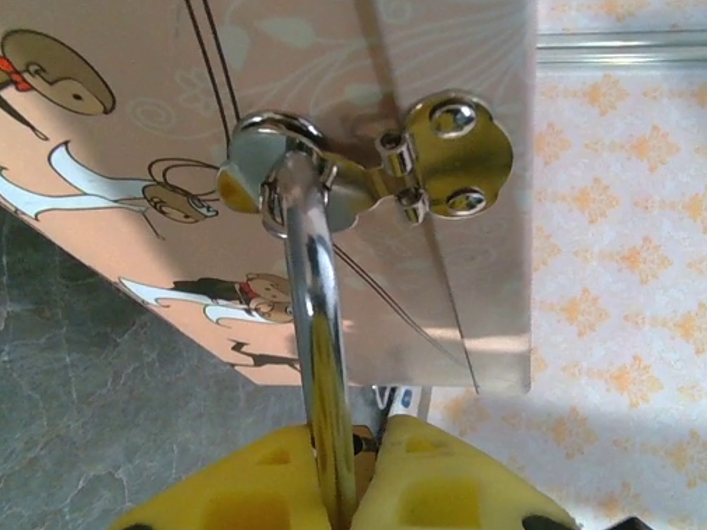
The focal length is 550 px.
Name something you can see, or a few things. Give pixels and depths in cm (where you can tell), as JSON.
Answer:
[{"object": "hasp", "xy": [445, 162], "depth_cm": 7.2}, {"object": "shackle", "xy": [317, 319]}]

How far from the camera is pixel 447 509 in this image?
72 mm

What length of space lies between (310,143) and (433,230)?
0.091 ft

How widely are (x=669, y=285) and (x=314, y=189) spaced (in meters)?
0.686

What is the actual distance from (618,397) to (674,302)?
12.8cm

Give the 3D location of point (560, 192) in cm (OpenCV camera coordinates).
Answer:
(26.5, -9.3, 70.3)

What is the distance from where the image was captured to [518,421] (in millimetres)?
665

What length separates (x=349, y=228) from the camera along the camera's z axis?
0.298ft

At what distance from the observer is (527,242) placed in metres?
0.089

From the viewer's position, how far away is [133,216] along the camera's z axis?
0.097 metres

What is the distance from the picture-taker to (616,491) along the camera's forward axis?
24.44 inches

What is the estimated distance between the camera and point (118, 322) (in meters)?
0.165

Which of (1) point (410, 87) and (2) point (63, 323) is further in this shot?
(2) point (63, 323)

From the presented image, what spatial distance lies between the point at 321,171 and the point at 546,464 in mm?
665

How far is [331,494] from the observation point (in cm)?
6.8

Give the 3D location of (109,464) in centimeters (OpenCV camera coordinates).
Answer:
(-7.5, 6.2, 17.0)

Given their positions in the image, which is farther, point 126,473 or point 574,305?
point 574,305

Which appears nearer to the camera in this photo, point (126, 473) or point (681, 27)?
point (126, 473)
